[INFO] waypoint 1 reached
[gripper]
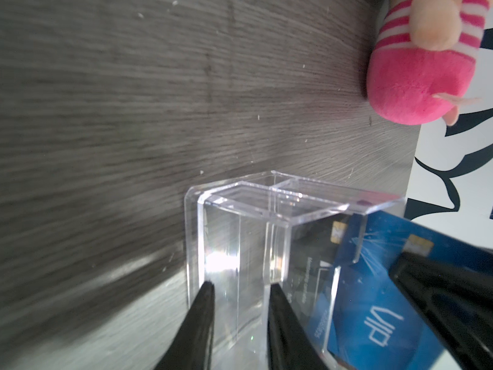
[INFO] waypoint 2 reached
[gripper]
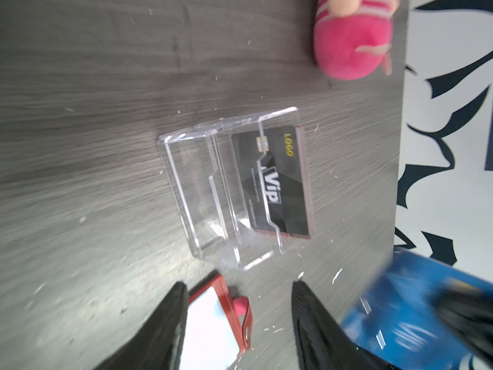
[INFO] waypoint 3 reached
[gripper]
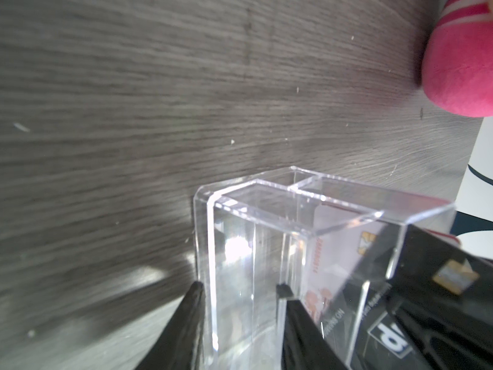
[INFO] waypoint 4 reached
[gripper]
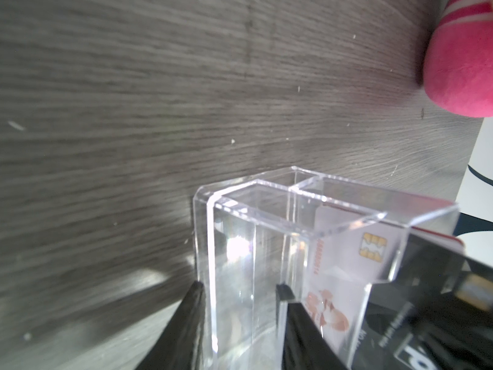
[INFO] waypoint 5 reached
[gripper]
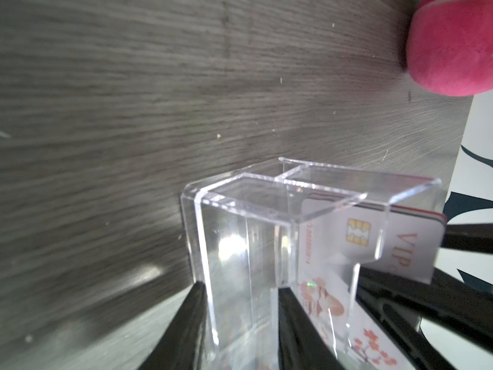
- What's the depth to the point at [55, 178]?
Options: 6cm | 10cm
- 6cm
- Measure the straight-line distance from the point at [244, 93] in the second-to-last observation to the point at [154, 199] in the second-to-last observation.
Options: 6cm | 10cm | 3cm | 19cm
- 6cm
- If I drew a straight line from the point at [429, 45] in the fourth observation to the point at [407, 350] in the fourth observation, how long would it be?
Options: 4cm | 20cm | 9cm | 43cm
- 20cm
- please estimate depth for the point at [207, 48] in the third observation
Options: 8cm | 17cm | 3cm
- 8cm
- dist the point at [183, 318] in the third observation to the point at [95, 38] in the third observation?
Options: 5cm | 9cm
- 9cm
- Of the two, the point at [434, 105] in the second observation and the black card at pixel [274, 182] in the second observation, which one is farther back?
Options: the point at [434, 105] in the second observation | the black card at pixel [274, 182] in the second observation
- the point at [434, 105] in the second observation
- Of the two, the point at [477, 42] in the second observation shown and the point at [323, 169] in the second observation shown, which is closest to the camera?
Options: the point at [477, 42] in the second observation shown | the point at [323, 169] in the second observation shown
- the point at [323, 169] in the second observation shown
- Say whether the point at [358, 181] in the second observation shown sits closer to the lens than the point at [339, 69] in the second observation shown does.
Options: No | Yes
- No
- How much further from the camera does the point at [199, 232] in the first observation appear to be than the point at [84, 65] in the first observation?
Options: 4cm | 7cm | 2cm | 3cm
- 4cm
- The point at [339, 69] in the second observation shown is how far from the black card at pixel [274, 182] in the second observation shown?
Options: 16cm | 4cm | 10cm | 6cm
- 16cm
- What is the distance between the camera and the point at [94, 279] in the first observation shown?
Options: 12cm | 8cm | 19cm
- 8cm
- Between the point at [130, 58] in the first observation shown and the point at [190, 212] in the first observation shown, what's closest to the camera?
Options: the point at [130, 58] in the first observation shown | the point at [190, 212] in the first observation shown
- the point at [130, 58] in the first observation shown
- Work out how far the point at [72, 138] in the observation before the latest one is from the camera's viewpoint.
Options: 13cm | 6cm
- 6cm
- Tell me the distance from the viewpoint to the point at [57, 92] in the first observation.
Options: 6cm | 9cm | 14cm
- 6cm
